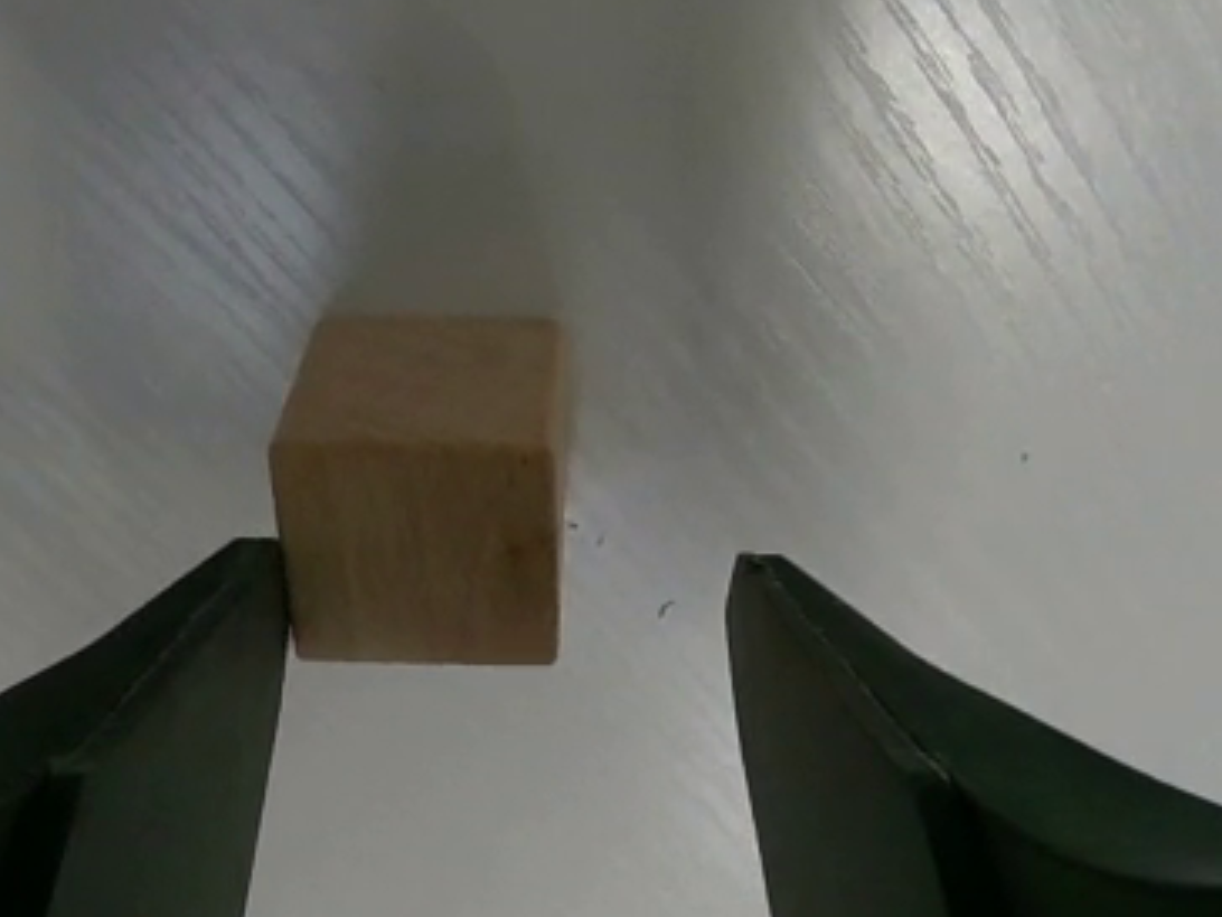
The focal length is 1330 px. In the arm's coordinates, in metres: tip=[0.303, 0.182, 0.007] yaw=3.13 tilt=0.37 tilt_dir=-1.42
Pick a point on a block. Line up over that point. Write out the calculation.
Block: at (424, 428)
Where the gripper would land: (496, 571)
Offset right in the image ~ -0.007 m
Offset up in the image ~ 0.021 m
Image right, in the arm's axes = (cos(yaw), sin(yaw)) = (cos(3.13), sin(3.13)) = (-1.000, 0.012)
Image up, in the arm's axes = (-sin(yaw), cos(yaw)) = (-0.012, -1.000)
Move = offset right * image right + offset up * image up = -0.007 * (-1.000, 0.012) + 0.021 * (-0.012, -1.000) = (0.007, -0.021) m
New position = tip + move = (0.303, 0.182) + (0.007, -0.021) = (0.310, 0.161) m
Length of the move = sqrt(0.007**2 + (-0.021)**2) = 0.022 m
Lined up to begin with (within 0.02 m)? 0.022 >= 0.02, so no
